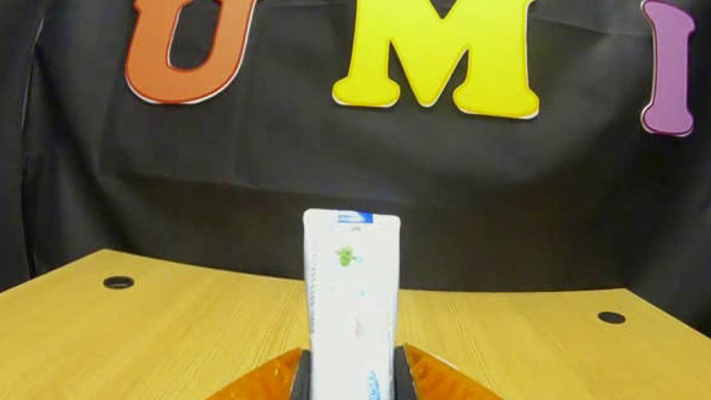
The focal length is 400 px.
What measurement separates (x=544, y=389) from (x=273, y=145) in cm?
55.0

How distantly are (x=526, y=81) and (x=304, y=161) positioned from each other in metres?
0.400

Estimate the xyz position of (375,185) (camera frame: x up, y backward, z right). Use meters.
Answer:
(0.025, -0.620, 0.032)

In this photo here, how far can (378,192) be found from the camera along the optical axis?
62.1 centimetres

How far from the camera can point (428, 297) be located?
0.586 meters

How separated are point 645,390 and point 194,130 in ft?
2.569

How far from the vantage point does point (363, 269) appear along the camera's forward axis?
136 mm

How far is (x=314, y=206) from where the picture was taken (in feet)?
2.071

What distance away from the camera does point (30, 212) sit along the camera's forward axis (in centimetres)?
60.3

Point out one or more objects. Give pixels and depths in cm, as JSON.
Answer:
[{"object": "toothpaste", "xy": [351, 331], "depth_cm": 12.7}]

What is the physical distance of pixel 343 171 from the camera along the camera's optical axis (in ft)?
2.041

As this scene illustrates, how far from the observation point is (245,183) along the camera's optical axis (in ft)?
2.075

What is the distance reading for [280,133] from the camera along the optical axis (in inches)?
24.47

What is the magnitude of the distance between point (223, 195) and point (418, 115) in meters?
0.355

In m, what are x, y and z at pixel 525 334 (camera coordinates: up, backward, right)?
(-0.205, -0.462, 0.227)
